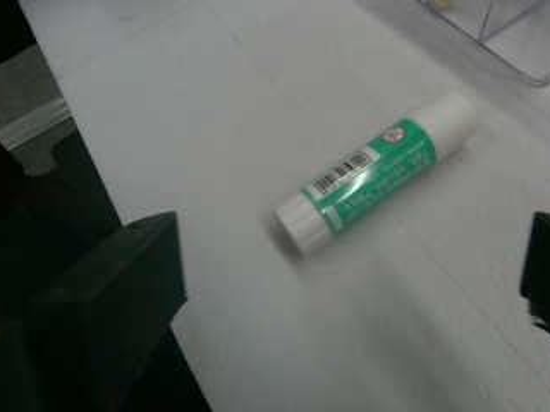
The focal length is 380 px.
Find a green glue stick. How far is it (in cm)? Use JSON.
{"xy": [322, 210], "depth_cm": 14.9}
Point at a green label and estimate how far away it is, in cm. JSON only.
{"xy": [380, 167], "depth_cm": 15.4}
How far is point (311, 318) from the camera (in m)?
0.156
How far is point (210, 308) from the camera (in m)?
0.163
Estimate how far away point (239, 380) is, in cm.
15.0
